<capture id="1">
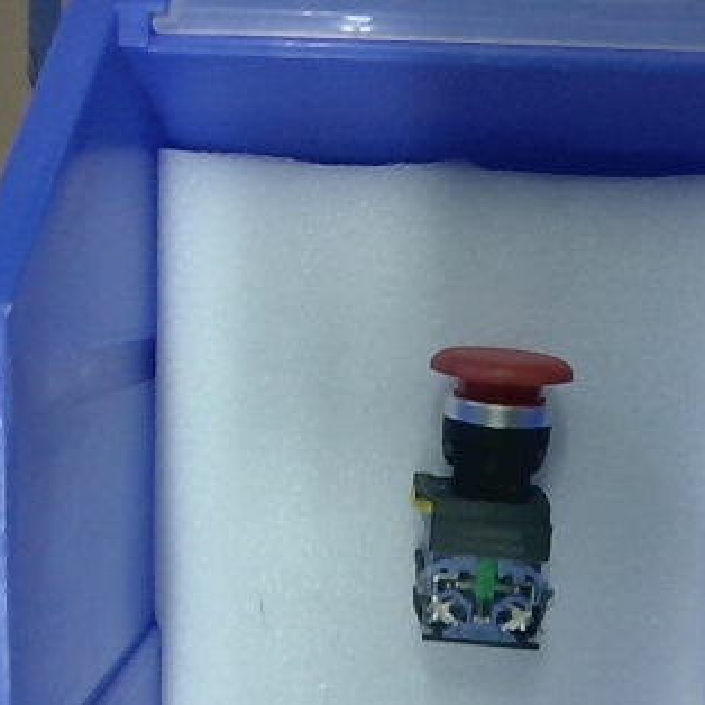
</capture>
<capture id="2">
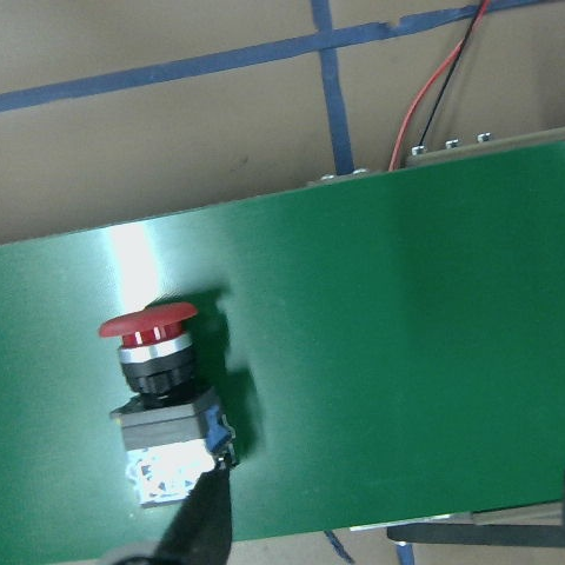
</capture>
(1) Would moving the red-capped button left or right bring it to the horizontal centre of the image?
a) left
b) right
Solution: b
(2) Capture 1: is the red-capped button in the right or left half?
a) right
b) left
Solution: a
